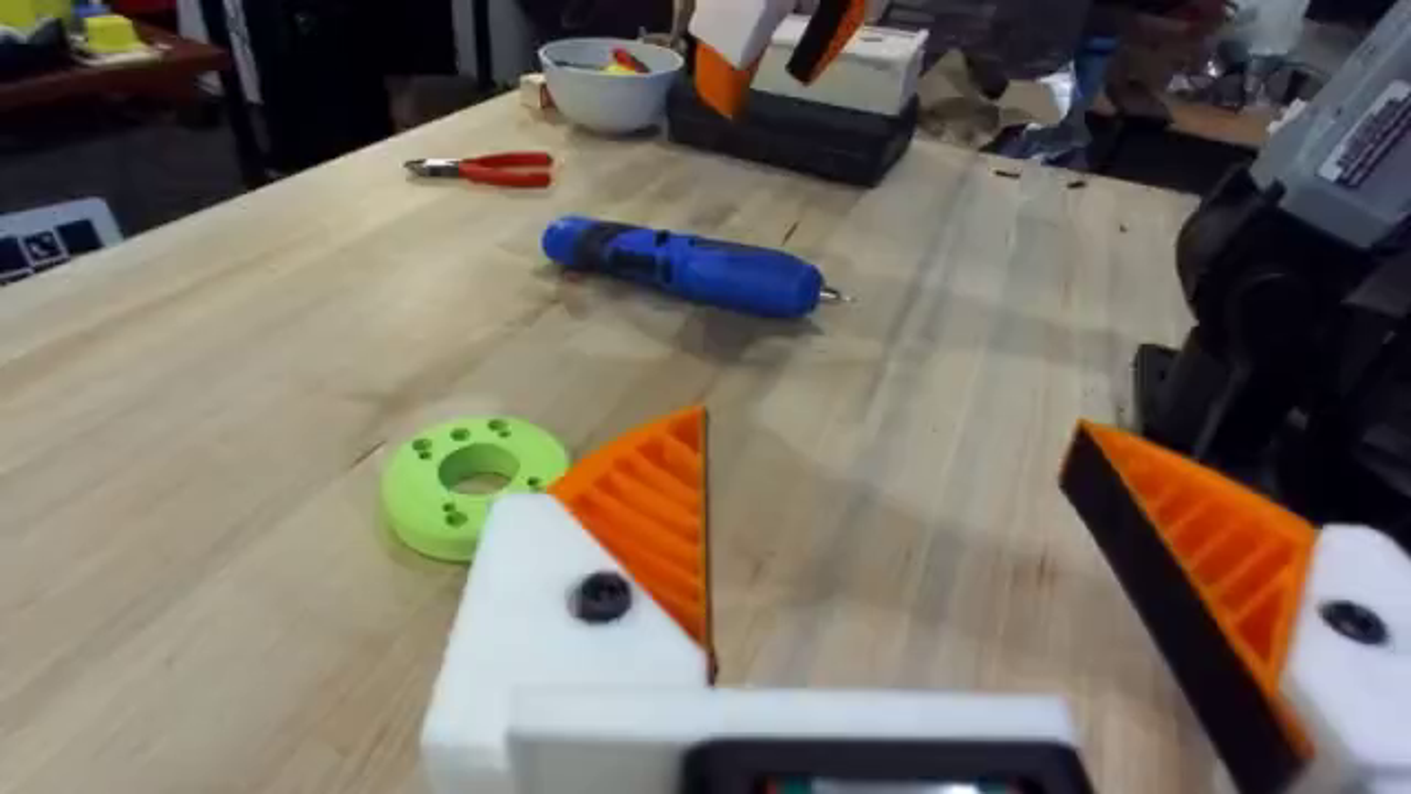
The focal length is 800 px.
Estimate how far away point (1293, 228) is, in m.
0.362
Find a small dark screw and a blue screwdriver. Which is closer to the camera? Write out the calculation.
Small dark screw: pixel (600, 603), depth: about 12.9 cm
Blue screwdriver: pixel (737, 276), depth: about 54.3 cm
Depths: 12.9 < 54.3
Answer: small dark screw
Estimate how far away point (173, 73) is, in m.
1.306
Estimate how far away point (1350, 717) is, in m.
0.124
